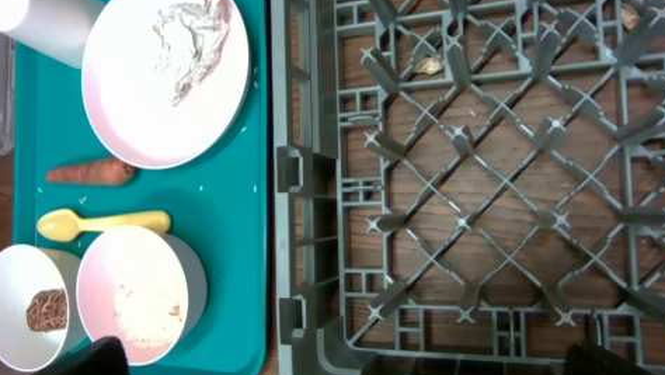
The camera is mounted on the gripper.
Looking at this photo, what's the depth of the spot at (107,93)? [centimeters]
44.9
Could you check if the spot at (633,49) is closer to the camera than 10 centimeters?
no
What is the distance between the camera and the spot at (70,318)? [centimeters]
41.8
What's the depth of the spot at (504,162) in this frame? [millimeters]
333
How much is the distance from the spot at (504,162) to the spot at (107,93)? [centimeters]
37.2
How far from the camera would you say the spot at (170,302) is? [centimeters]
41.1
